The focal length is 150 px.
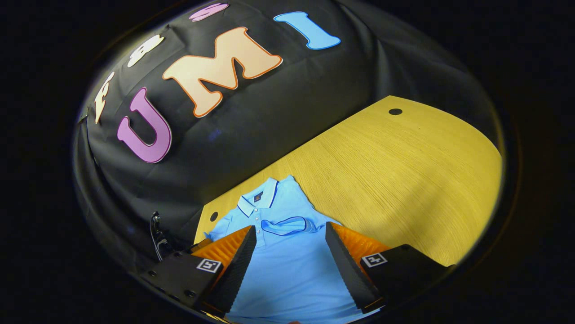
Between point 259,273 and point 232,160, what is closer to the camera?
point 259,273

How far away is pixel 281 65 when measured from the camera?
36.1 cm

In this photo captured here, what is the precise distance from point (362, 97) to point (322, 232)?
0.581 meters

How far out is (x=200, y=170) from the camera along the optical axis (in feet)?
1.591

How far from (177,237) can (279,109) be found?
941mm

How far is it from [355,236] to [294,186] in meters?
0.287

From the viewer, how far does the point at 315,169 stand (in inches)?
15.91

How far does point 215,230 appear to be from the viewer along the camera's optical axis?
413mm

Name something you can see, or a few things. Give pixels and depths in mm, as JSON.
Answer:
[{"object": "yellow wooden table", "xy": [404, 171], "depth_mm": 235}]

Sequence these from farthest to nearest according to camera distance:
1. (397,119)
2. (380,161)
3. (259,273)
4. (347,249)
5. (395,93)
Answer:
(395,93), (397,119), (380,161), (259,273), (347,249)

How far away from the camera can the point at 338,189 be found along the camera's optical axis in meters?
0.309

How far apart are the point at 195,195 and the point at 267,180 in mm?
376

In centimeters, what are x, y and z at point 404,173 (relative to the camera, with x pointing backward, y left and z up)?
(-23.2, -24.6, -1.9)

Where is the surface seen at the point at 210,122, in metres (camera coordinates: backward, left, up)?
(-0.402, 0.255, 0.159)

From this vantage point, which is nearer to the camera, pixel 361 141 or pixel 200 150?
pixel 361 141

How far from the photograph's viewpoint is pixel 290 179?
0.415m

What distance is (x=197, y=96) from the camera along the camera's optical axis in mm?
338

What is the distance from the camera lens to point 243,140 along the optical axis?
1.549ft
